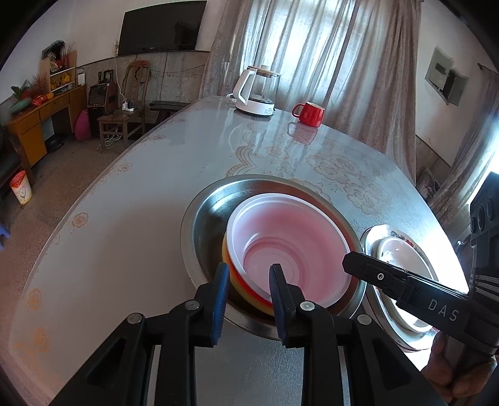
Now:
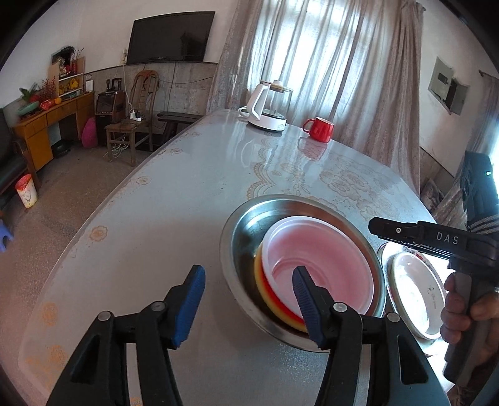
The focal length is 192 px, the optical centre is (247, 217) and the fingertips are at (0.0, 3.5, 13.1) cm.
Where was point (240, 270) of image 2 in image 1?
[206, 252]
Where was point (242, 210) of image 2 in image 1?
[210, 190]
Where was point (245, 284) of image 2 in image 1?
[210, 268]
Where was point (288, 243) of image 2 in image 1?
[259, 221]
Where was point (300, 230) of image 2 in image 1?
[272, 208]
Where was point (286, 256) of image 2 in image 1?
[258, 237]
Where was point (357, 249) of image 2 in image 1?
[336, 229]
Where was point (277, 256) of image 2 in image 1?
[247, 236]
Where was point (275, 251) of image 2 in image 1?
[243, 231]
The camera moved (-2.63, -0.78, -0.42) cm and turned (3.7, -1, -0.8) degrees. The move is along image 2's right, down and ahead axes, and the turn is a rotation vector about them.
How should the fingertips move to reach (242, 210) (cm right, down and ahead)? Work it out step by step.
In image 1: (210, 190)
Lens distortion: small
Without the rotation = (210, 190) rotated by (-3.7, 1, 0.8) degrees = (214, 202)
Shift in x = 214 - 242 = -28 px
Pixels from centre = 214 - 247 = -33 px
Depth = (focal length * move right - pixels from centre * move ahead) / shift = (192 * (-2.63) - (-33) * (-0.42)) / (-28) = (-504.96 - 13.86) / (-28) = -518.82 / (-28) = 18.5 cm
Right of the camera = (x - centre x) * depth / focal length = (242 - 247) * 18.5 / 192 = -0.5 cm
Down from the camera = (y - centre y) * depth / focal length = (210 - 217) * 18.5 / 192 = -0.7 cm
From the fingertips = (right, down, depth) - fingertips = (-0.5, -0.7, 18.5) - (0.0, 3.5, 13.1) = (-0.5, -4.2, 5.4) cm
Is that point where the fingertips would close? no
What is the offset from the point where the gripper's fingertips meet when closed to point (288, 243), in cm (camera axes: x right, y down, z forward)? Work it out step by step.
In image 1: (259, 221)
Lens distortion: small
Without the rotation = (259, 221) rotated by (-3.7, 1, 0.8) degrees = (262, 234)
Shift in x = 262 - 288 = -26 px
Pixels from centre = 262 - 247 = 15 px
Depth = (focal length * move right - pixels from centre * move ahead) / shift = (192 * (-2.63) - 15 * (-0.42)) / (-26) = (-504.96 - (-6.3)) / (-26) = -498.66 / (-26) = 19.2 cm
Right of the camera = (x - centre x) * depth / focal length = (288 - 247) * 19.2 / 192 = 4.1 cm
Down from the camera = (y - centre y) * depth / focal length = (243 - 217) * 19.2 / 192 = 2.6 cm
From the fingertips = (right, down, depth) - fingertips = (4.1, 2.6, 19.2) - (0.0, 3.5, 13.1) = (4.1, -0.9, 6.1) cm
Is that point where the fingertips would close? no
